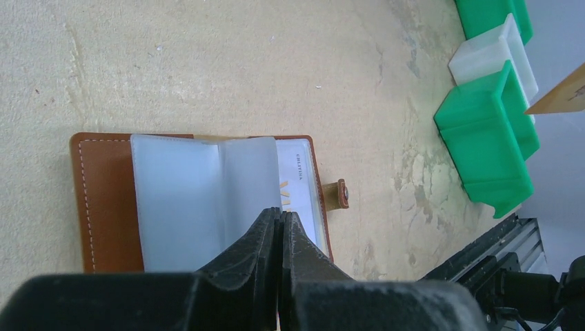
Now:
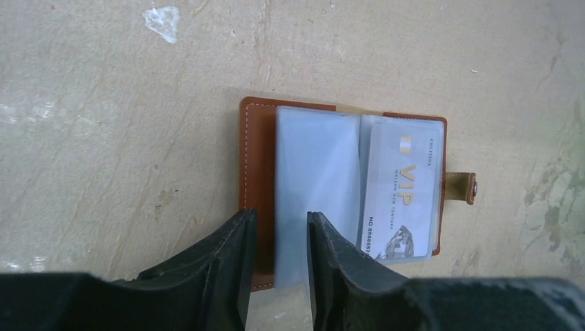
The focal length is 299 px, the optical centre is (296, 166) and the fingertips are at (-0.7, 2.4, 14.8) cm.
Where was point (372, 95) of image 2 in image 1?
[225, 127]
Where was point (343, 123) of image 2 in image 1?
[205, 150]
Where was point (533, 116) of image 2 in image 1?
[379, 115]
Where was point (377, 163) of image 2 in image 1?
[248, 185]
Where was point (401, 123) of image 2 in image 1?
[262, 146]
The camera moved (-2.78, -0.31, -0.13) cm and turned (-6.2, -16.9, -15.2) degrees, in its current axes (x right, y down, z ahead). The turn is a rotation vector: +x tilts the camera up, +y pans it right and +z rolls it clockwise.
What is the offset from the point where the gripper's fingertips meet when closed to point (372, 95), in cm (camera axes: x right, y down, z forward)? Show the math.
In image 1: (225, 127)
Lens distortion: small
With the camera's turn undone = (225, 127) rotated by (6.2, 16.9, 15.2) degrees = (330, 89)
Parallax in x = 330 - 372 = -42 px
Pixels from centre = 330 - 296 = 34 px
Depth = (focal length * move right - pixels from centre * move ahead) / parallax = (299 * (-2.78) - 34 * (-0.13)) / (-42) = (-831.22 - (-4.42)) / (-42) = -826.8 / (-42) = 19.7 cm
Right of the camera = (x - centre x) * depth / focal length = (372 - 296) * 19.7 / 299 = 5.0 cm
Down from the camera = (y - centre y) * depth / focal length = (95 - 166) * 19.7 / 299 = -4.7 cm
Offset = (right, down, depth) - fingertips = (5.0, -4.7, 19.7) - (-0.7, 2.4, 14.8) = (5.7, -7.1, 4.9) cm
If I closed now, would that point be between the fingertips? no
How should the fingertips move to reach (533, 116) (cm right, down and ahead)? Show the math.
In image 1: (379, 115)
Lens distortion: small, but the shift is too small to rely on once the turn is undone
Depth by eye ≈ 27.1 cm
Right of the camera ≈ 21.8 cm
Down from the camera ≈ -4.6 cm
Offset = (right, down, depth) - fingertips = (21.8, -4.6, 27.1) - (-0.7, 2.4, 14.8) = (22.5, -7.0, 12.3) cm
If I closed now, would that point be between the fingertips? no
